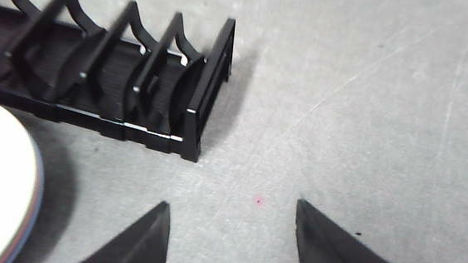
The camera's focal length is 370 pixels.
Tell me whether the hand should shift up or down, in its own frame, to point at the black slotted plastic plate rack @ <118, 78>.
Down
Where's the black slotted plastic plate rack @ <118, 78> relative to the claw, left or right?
Left
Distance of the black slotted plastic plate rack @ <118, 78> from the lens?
Approx. 0.397 m
